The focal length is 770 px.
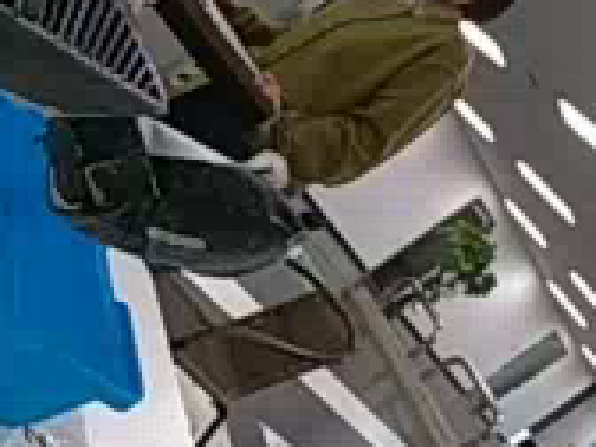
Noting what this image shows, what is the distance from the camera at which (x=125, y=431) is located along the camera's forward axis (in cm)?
62.8

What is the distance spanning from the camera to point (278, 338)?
6.814ft

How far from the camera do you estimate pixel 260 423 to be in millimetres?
3447

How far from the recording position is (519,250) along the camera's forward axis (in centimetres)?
630.5

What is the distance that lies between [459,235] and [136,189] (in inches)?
235.40

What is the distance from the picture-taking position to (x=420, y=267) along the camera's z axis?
244.13 inches

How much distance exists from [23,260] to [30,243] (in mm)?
22

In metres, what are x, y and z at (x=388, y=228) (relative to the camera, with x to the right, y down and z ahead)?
(0.740, 0.046, 6.210)

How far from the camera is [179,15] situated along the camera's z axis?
1.42 m

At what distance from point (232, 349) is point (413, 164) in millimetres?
4510

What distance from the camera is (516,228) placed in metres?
6.28

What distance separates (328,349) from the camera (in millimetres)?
2039

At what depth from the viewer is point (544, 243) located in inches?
250.87

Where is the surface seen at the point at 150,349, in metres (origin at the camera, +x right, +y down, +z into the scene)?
(-0.142, 0.126, 0.792)

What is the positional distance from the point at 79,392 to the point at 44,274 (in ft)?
0.58

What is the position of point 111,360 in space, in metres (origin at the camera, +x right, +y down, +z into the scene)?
(-0.121, 0.093, 0.538)
